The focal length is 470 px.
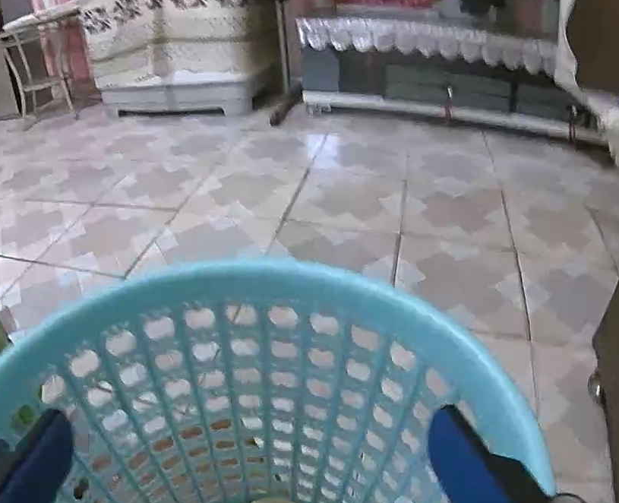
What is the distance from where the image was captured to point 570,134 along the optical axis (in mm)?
1615

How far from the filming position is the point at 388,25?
1599 millimetres

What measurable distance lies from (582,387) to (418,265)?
465 mm

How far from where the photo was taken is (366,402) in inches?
10.10

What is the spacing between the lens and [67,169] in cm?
154.3

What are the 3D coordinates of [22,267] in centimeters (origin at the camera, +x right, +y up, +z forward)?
(-75.4, -3.4, 107.0)

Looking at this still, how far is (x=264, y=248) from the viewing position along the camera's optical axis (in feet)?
3.659

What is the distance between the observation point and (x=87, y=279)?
40.29 inches

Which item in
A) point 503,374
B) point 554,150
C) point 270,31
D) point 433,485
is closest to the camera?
point 503,374

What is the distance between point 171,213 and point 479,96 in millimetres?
1229

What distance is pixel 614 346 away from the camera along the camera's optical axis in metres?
0.651

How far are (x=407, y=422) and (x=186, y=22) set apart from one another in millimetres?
1794

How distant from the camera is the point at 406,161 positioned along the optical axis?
1.494 m

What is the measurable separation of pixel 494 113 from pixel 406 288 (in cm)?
104.9

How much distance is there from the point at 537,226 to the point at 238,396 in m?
1.140

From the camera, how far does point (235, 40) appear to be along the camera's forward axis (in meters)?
1.681

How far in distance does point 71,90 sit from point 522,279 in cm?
233.9

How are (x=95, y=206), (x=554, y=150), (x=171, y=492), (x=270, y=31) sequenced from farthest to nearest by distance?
(x=270, y=31) → (x=554, y=150) → (x=95, y=206) → (x=171, y=492)

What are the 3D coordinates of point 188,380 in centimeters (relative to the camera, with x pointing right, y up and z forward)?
(-7.1, -7.7, 26.6)

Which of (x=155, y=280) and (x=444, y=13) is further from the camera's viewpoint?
(x=444, y=13)

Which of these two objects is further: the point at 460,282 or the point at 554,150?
the point at 554,150

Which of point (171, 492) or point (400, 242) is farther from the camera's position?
point (400, 242)

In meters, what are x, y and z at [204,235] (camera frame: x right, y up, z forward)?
(-0.263, 0.040, 1.161)
